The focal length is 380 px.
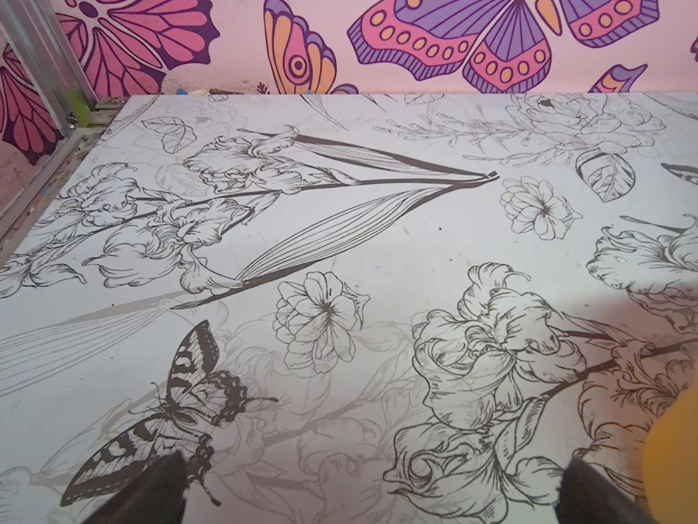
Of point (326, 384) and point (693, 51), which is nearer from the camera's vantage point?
point (326, 384)

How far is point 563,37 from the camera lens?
36.2 cm

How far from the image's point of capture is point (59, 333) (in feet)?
0.767

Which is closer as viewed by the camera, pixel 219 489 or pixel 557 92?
pixel 219 489

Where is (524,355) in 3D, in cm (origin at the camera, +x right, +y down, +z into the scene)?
(9.6, 4.8, 19.9)

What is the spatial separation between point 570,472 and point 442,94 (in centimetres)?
35.8

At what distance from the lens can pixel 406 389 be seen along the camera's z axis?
194mm

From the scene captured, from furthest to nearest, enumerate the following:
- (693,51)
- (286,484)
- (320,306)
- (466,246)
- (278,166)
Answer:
1. (693,51)
2. (278,166)
3. (466,246)
4. (320,306)
5. (286,484)

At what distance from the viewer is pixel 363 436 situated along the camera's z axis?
0.182 meters

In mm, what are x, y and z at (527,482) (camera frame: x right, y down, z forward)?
(80, 92, 162)

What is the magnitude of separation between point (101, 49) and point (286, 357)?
0.404 meters

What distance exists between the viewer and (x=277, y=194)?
0.981 ft

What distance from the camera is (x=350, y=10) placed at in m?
0.371

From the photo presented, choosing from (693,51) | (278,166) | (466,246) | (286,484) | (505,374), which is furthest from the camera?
(693,51)

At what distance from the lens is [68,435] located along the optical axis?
19.6 centimetres

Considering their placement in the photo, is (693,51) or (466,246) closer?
(466,246)

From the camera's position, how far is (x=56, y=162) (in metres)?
0.401

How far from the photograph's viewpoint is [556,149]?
0.310 metres

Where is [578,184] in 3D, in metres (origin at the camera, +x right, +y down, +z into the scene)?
(0.180, -0.057, 0.282)

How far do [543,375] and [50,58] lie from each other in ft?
1.757

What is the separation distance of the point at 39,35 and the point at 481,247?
18.71 inches

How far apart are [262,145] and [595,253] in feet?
0.898

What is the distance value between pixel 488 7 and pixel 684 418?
36.0 centimetres
